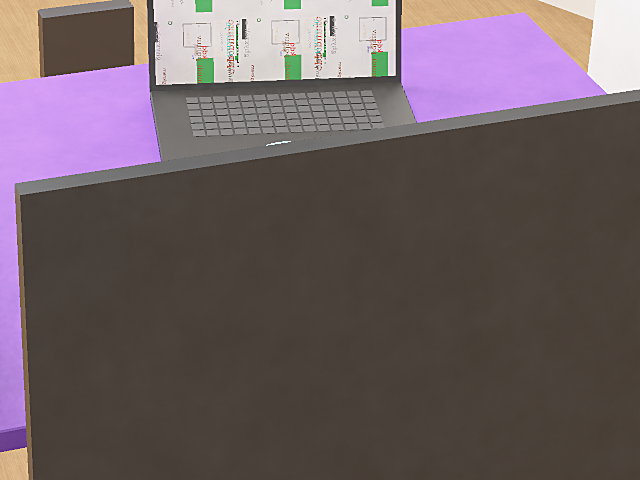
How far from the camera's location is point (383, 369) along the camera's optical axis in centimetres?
196.4

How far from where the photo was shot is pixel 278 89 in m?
2.950

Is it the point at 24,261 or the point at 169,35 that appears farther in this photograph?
the point at 169,35

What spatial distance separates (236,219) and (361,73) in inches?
46.58

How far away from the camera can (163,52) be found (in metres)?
2.919

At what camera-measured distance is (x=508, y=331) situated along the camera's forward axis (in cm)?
199.5

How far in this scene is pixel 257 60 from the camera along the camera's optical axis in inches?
115.85

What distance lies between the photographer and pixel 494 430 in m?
2.055

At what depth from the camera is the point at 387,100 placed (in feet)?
9.624

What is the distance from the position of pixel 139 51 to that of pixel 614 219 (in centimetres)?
313.2

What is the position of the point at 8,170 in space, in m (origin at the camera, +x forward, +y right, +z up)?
(2.754, -0.410, 0.092)

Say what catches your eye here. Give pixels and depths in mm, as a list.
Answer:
- laptop (272,71): 2950 mm

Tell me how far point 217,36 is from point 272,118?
149 millimetres

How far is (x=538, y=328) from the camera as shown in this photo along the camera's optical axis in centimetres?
200.7

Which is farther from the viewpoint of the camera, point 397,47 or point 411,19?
point 411,19

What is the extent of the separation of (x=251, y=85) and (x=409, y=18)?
229.2 cm

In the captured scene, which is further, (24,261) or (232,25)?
(232,25)

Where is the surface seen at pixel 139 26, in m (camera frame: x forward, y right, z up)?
(5.105, -0.441, 0.521)
